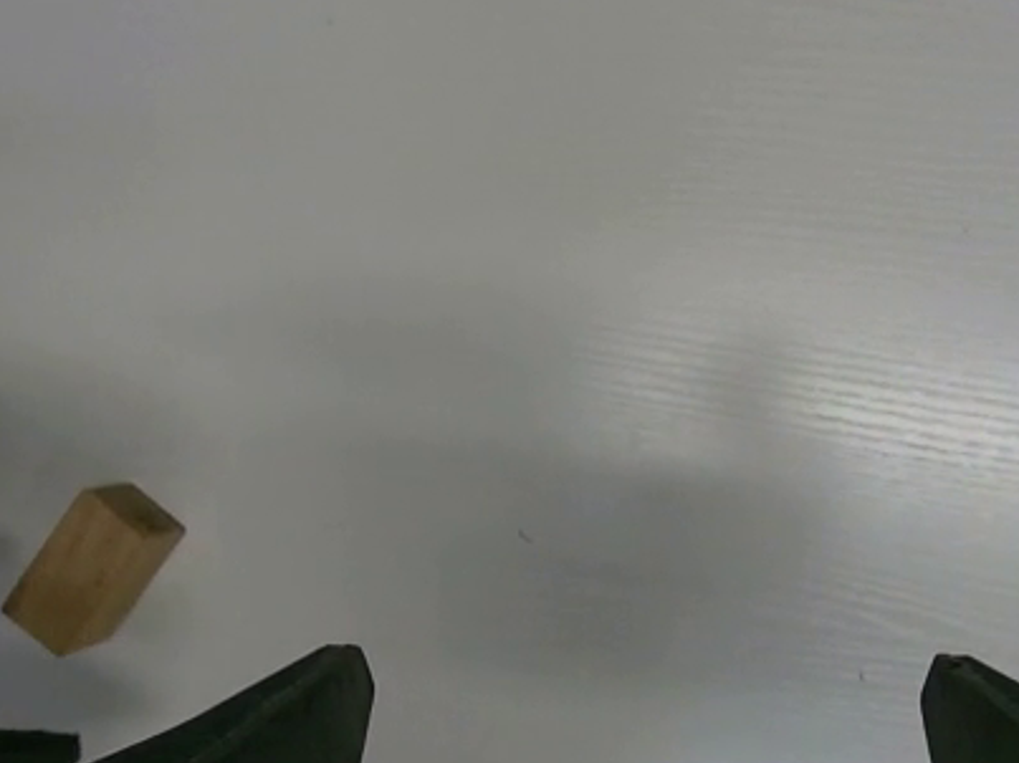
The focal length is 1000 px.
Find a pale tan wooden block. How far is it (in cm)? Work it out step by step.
Pixel: (102, 554)
Edges: (41, 644), (143, 496)
Apparent size = √((143 - 41)² + (644 - 496)²) = 180 px
Real size ≈ 6.6 cm
Depth = focal length × real size / apparent size = 1000 × 6.6 / 180 = 36.7 cm
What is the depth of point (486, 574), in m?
0.379
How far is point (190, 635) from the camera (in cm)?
39.3
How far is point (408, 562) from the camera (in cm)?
38.1
